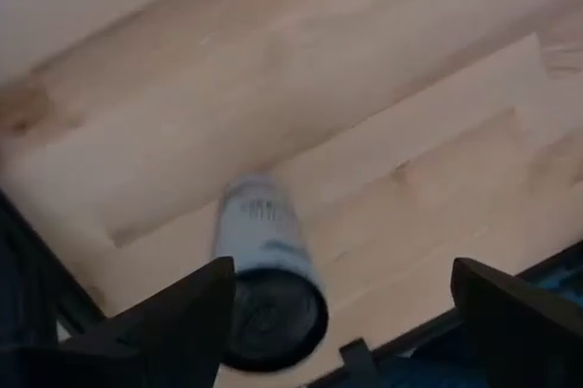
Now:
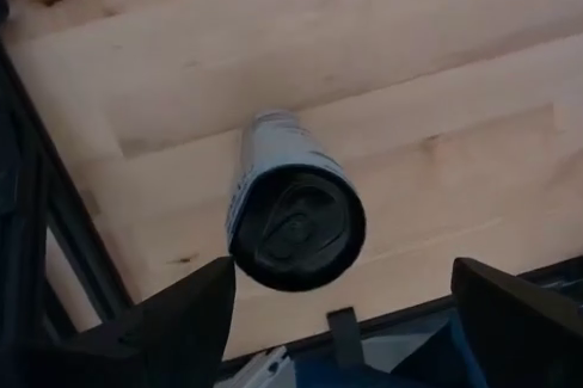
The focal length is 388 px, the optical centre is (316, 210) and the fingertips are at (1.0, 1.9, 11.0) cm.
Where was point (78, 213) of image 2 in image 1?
[86, 308]
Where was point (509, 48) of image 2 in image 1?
[456, 67]
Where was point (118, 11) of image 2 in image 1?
[82, 121]
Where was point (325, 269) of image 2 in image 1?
[299, 344]
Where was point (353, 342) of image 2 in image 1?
[369, 371]
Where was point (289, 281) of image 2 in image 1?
[268, 365]
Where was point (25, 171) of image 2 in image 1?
[28, 287]
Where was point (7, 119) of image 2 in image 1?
[5, 245]
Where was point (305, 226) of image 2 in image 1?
[270, 317]
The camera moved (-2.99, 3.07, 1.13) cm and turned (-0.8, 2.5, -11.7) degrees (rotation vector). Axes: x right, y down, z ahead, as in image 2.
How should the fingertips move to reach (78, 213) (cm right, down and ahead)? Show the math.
In image 1: (86, 308)
Lens distortion: small
Without the rotation = (86, 308) rotated by (0.8, -2.5, 11.7) degrees = (48, 253)
Shift in y = 253 − 213 = 40 px
Pixels from centre = 253 − 210 = 43 px
Depth = (focal length × move down − pixels from centre × move ahead) / shift = (388 × 3.07 − 43 × 1.13) / 40 = (1191.16 − 48.59) / 40 = 1142.57 / 40 = 28.6 cm
Right of the camera ≈ -17.8 cm
Down from the camera ≈ 0.2 cm
From the fingertips = (right, down, depth) − fingertips = (-17.8, 0.2, 28.6) − (1.0, 1.9, 11.0) = (-18.8, -1.7, 17.6) cm
Between the fingers? no
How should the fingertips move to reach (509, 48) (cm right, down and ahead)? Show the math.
In image 1: (456, 67)
Lens distortion: small
Without the rotation = (456, 67) rotated by (0.8, -2.5, 11.7) degrees = (464, 93)
Shift in x = 464 − 509 = -45 px
Pixels from centre = 464 − 316 = 148 px
Depth = (focal length × move right − pixels from centre × move ahead) / shift = (388 × (-2.99) − 148 × 1.13) / (-45) = (-1160.12 − 167.24) / (-45) = -1327.36 / (-45) = 29.5 cm
Right of the camera ≈ 14.8 cm
Down from the camera ≈ -12.5 cm
From the fingertips = (right, down, depth) − fingertips = (14.8, -12.5, 29.5) − (1.0, 1.9, 11.0) = (13.8, -14.4, 18.5) cm
Between the fingers? no
